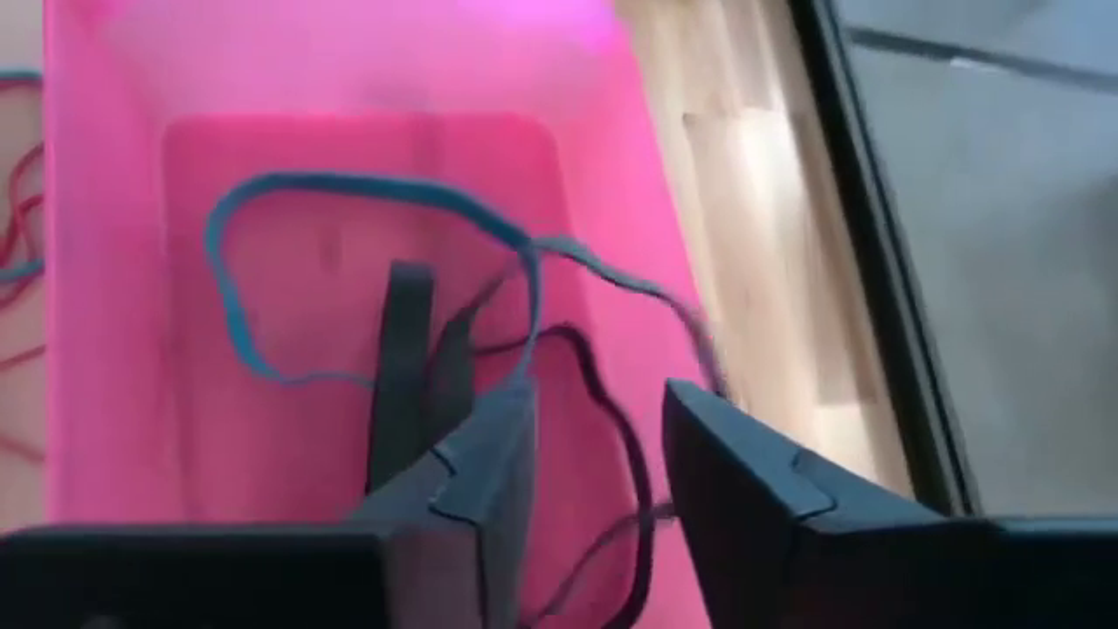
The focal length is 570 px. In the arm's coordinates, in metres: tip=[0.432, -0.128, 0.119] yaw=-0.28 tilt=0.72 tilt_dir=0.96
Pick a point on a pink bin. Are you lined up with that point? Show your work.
Pink bin: at (476, 95)
Spot straight below the gripper: (495, 456)
Offset right in the picture ≈ -0.016 m
Offset up in the picture ≈ 0.159 m
Picture right, in the arm's axes = (cos(yaw), sin(yaw)) = (cos(-0.28), sin(-0.28)) = (0.961, -0.276)
Picture up, in the arm's axes = (-sin(yaw), cos(yaw)) = (0.276, 0.961)
Move = offset right × picture right + offset up × picture up = -0.016 × (0.961, -0.276) + 0.159 × (0.276, 0.961) = (0.029, 0.157) m
Target = tip + move = (0.432, -0.128) + (0.029, 0.157) = (0.461, 0.029) m
Distance to move = √(0.029² + 0.157²) = 0.160 m
Lined up (within 0.02 m)? 0.160 ≥ 0.02, so no
